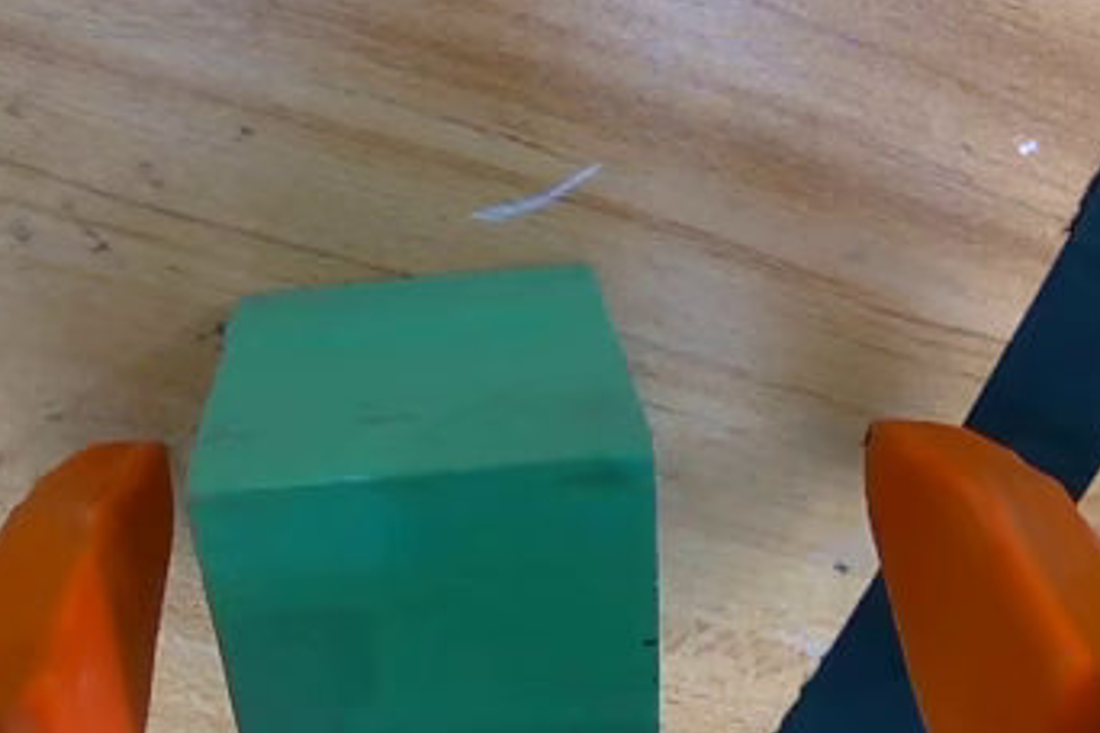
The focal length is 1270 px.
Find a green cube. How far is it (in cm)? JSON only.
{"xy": [429, 522], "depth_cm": 10.8}
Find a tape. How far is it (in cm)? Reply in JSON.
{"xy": [1088, 335], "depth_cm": 14.7}
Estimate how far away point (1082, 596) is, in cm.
10.8
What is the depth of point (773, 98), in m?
0.133
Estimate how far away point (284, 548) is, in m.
0.109
